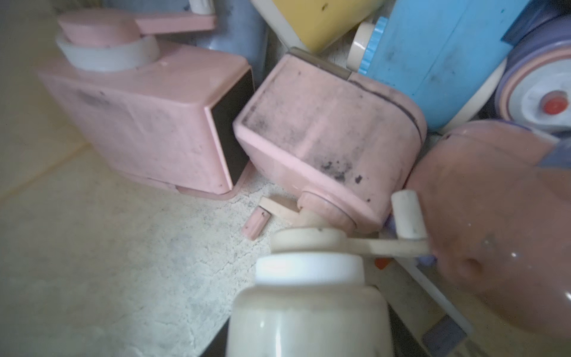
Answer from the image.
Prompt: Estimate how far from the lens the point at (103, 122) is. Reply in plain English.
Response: Maybe 9.4 cm.

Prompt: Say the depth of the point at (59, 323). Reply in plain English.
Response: 12.2 cm, roughly.

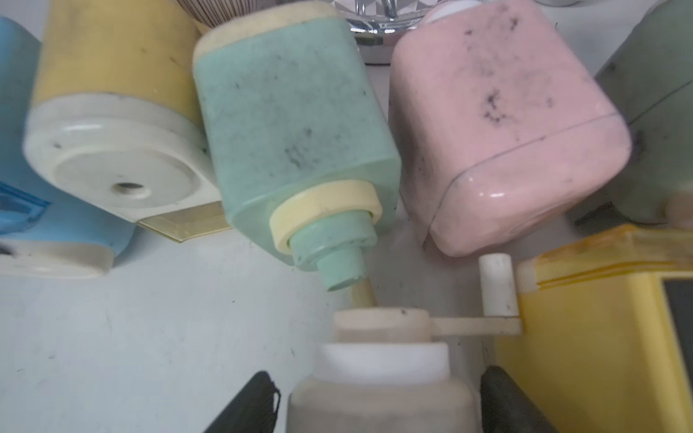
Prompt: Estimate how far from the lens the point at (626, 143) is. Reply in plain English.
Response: Maybe 8.6 cm.

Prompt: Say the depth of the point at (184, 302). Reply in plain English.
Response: 15.3 cm, roughly.

